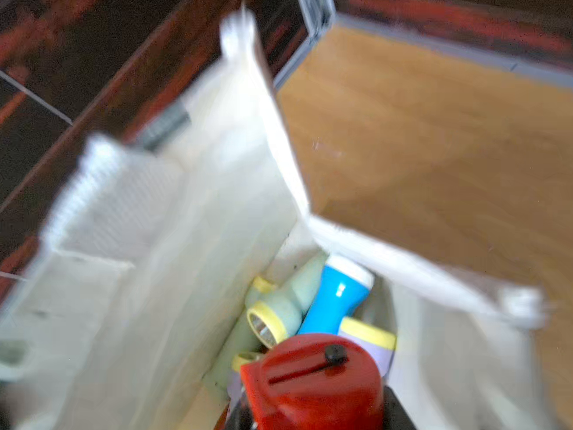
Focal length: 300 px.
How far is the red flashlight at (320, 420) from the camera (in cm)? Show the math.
True size ≈ 3.5 cm
Endpoints: (250, 414), (383, 426)
Apparent size = √((383 − 250)² + (426 − 414)²) = 134 px
Depth = focal length × true size / apparent size = 300 × 3.5 / 134 = 7.8 cm
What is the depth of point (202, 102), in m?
0.10
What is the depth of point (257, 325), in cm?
26.7
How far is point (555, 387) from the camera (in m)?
0.24
